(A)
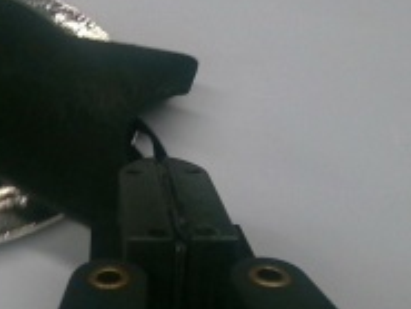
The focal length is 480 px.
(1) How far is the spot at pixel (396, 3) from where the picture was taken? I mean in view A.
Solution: roughly 23.7 cm
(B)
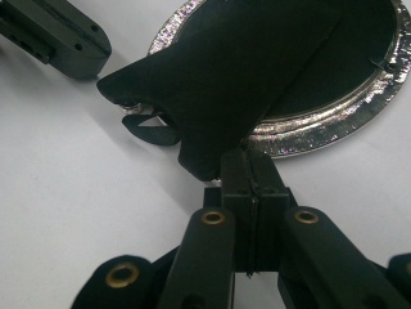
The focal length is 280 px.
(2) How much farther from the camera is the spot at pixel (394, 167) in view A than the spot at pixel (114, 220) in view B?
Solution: 6.7 cm
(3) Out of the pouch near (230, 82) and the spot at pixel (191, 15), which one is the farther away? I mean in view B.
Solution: the spot at pixel (191, 15)
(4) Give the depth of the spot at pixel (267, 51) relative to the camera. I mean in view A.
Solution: roughly 20.1 cm
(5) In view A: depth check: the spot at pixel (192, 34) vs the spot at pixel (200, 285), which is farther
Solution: the spot at pixel (192, 34)
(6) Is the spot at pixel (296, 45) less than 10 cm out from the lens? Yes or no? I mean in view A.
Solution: no
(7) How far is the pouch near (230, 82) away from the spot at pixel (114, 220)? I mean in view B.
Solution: roughly 7.5 cm
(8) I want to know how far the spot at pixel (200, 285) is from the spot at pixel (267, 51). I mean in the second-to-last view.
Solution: roughly 14.2 cm
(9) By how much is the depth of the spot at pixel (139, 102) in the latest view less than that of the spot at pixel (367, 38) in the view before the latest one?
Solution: 9.9 cm
